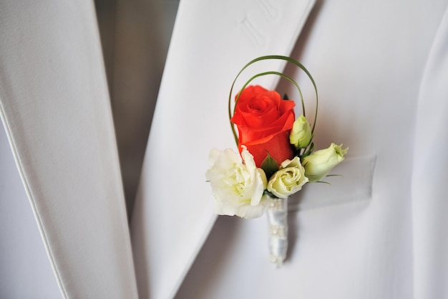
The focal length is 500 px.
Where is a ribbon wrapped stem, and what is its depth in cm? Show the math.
Pixel: (278, 229)
Edge pixels: (277, 198), (278, 266)
Apparent size = sqrt((278 - 277)^2 + (266 - 198)^2) = 68 px
Actual size: about 4.6 cm
Distance = focal length * actual size / apparent size = 500 * 4.6 / 68 = 33.8 cm
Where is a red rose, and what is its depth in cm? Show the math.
Pixel: (264, 124)
Edge pixels: (252, 86), (278, 163)
Apparent size = sqrt((278 - 252)^2 + (163 - 86)^2) = 81 px
Actual size: about 4.8 cm
Distance = focal length * actual size / apparent size = 500 * 4.8 / 81 = 29.6 cm
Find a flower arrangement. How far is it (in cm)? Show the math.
Pixel: (268, 157)
Edge pixels: (271, 260), (278, 55)
Apparent size = sqrt((278 - 271)^2 + (260 - 55)^2) = 205 px
Actual size: about 12.0 cm
Distance = focal length * actual size / apparent size = 500 * 12.0 / 205 = 29.3 cm
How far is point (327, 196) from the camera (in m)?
0.355
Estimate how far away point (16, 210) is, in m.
0.373
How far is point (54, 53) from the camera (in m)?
0.323
